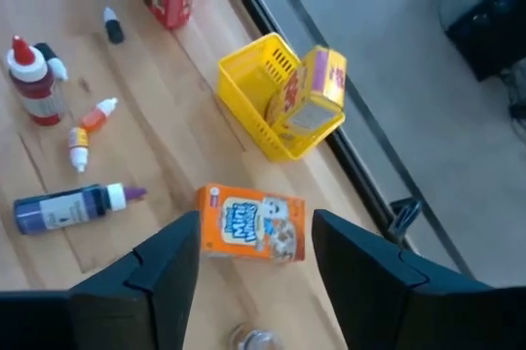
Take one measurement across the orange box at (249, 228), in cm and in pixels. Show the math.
True span: about 7.4 cm
Opposite edges: (247, 257), (253, 189)
Span in pixels = sqrt((253 - 247)^2 + (257 - 189)^2) = 68 px
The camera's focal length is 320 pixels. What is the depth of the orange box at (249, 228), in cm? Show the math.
Depth = focal length * true span / span in pixels = 320 * 7.4 / 68 = 34.8 cm
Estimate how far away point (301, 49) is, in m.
1.744
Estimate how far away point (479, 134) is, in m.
2.038
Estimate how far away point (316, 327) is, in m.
0.376
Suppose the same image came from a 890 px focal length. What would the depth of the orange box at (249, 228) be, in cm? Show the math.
Depth = focal length * true span / span in pixels = 890 * 7.4 / 68 = 96.9 cm
